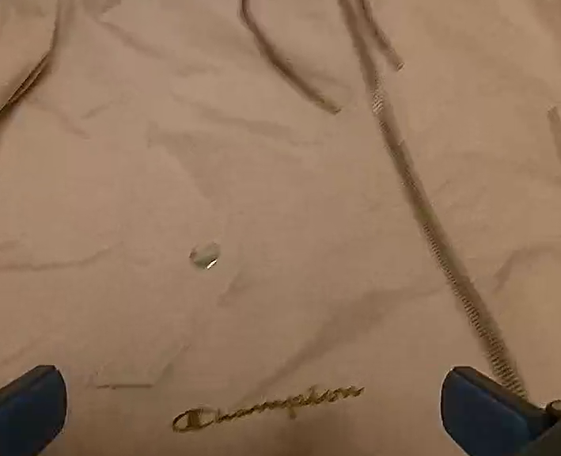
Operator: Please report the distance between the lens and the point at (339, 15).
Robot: 38.1 centimeters
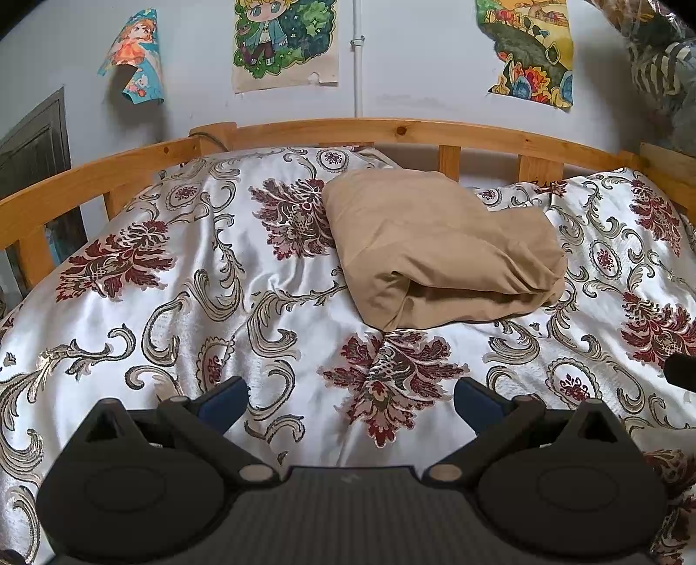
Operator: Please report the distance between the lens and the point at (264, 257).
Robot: 39.2 centimeters
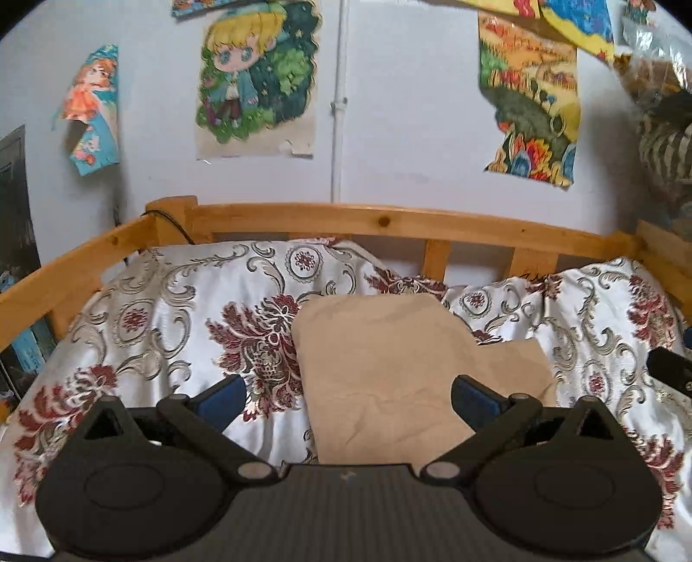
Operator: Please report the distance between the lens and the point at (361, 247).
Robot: 61.1 centimeters
